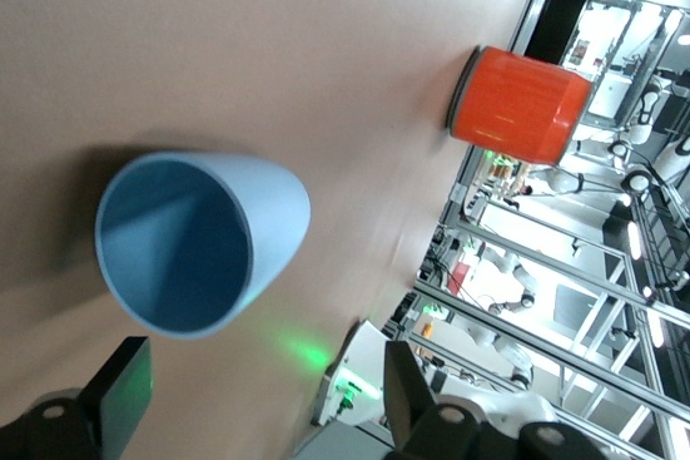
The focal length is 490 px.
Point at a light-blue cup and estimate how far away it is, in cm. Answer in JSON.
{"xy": [198, 230], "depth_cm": 27.5}
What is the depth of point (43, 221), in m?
0.188
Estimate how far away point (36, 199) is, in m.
0.182
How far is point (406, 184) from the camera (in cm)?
81.1
